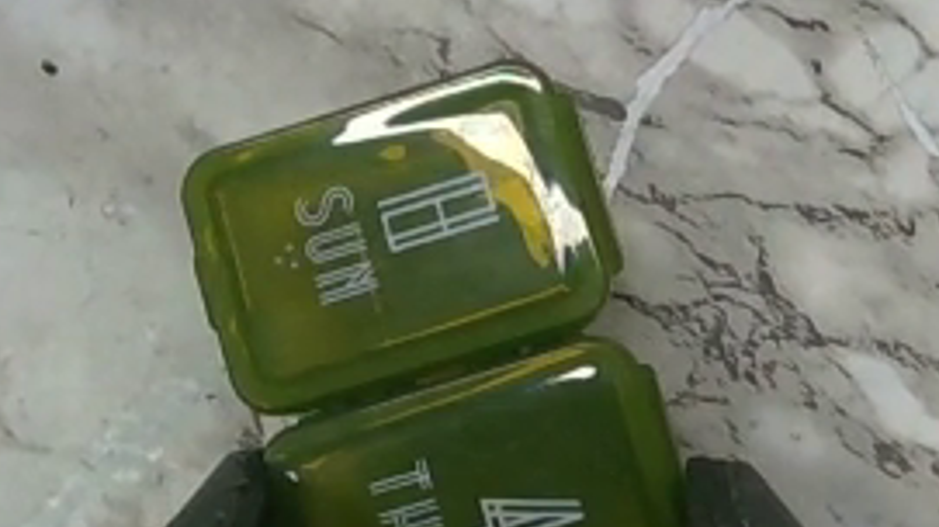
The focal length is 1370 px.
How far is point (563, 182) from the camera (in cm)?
13.7
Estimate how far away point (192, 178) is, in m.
0.140
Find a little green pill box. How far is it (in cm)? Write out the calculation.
Position in the image: (427, 230)
Endpoints: (206, 298), (595, 182)
Apparent size = sqrt((595 - 206)^2 + (298 - 182)^2) = 406 px
True size ≈ 4.1 cm
Depth = focal length * true size / apparent size = 1370 * 4.1 / 406 = 13.8 cm
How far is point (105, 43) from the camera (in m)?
0.168
